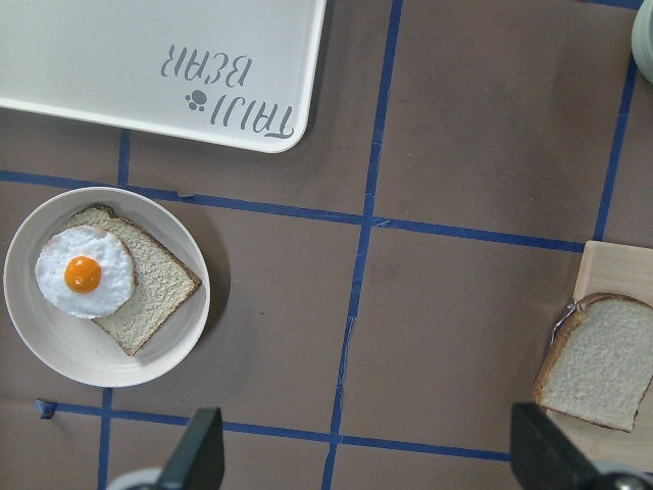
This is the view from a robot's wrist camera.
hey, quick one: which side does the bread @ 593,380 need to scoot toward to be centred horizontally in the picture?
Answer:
Left
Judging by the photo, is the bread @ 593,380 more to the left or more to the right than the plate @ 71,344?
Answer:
Right
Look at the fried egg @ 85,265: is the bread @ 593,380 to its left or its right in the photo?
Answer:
Right
